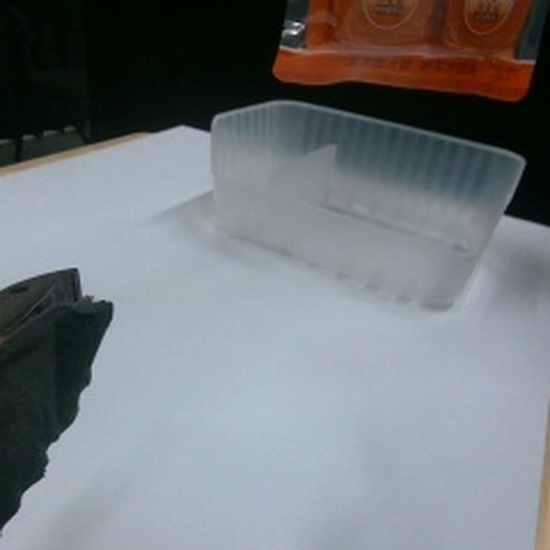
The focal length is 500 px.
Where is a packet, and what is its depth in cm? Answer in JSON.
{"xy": [420, 44], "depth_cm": 31.5}
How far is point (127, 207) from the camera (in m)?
0.459
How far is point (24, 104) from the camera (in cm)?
233.9
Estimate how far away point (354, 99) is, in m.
1.190
